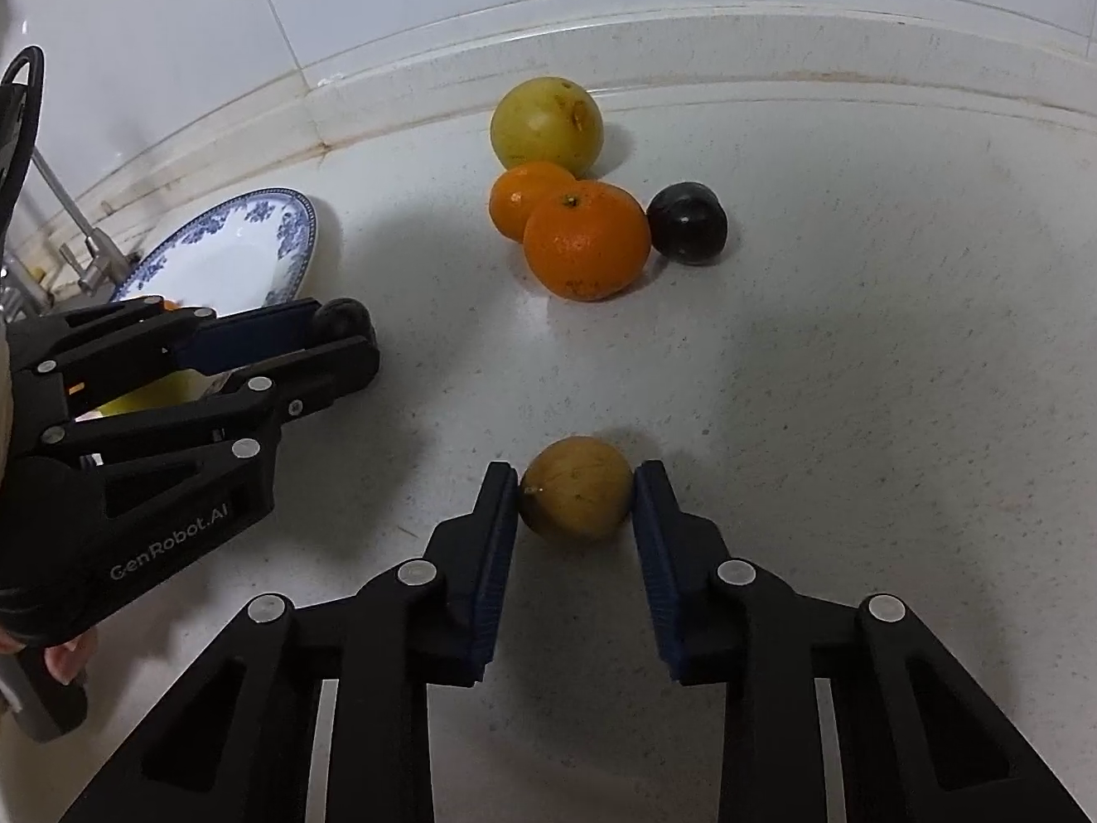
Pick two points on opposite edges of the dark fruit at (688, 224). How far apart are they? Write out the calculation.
True size ≈ 2.7 cm
Opposite edges: (680, 183), (696, 264)
Size in pixels = sqrt((696 - 680)^2 + (264 - 183)^2) = 83 px
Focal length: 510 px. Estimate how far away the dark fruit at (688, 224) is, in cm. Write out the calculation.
Depth = focal length * true size / size in pixels = 510 * 2.7 / 83 = 16.6 cm
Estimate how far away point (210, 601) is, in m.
0.121
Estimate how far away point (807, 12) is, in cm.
22.5
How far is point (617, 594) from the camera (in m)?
0.112
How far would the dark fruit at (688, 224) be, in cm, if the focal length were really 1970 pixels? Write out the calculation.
Depth = focal length * true size / size in pixels = 1970 * 2.7 / 83 = 64.1 cm
